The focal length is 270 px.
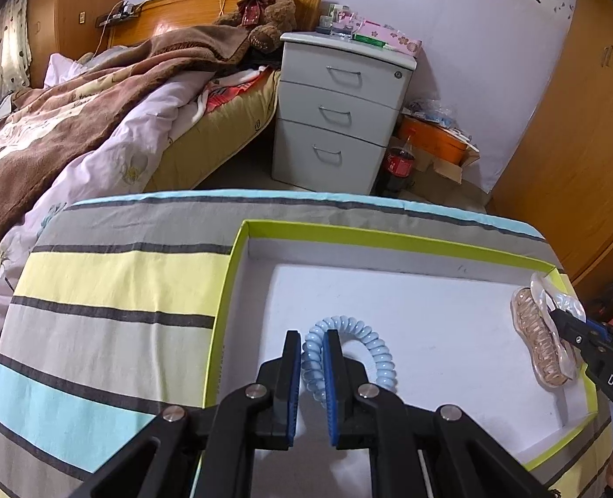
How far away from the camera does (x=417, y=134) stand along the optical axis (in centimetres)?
92.8

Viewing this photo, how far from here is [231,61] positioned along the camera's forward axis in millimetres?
678

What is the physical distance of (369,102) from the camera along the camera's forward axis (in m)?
0.715

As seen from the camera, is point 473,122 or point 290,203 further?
point 473,122

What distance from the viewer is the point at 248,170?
1.051 meters

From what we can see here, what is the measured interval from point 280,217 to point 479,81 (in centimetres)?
124.5

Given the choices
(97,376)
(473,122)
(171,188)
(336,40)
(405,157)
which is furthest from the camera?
(473,122)

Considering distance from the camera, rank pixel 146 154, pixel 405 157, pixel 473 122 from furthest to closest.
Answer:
pixel 473 122
pixel 405 157
pixel 146 154

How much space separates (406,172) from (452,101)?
47.7 cm

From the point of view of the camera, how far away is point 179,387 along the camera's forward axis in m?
0.114

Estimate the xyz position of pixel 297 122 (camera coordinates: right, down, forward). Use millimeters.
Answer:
(-30, -428, 838)

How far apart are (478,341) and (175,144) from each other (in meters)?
0.623

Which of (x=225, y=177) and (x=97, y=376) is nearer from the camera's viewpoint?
(x=97, y=376)

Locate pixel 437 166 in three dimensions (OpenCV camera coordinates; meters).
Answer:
(0.522, -0.339, 0.952)

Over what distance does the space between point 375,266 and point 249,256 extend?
0.084m

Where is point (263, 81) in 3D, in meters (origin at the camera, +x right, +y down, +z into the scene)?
(-0.139, -0.544, 0.741)

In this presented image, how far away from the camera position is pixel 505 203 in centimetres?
97.7

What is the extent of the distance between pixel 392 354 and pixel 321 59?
80.8 cm

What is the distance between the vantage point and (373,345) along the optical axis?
138mm

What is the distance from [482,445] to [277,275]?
0.464ft

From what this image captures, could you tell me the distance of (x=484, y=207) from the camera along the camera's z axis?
120.2cm

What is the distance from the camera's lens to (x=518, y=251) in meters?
0.227

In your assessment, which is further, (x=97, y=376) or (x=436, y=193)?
(x=436, y=193)
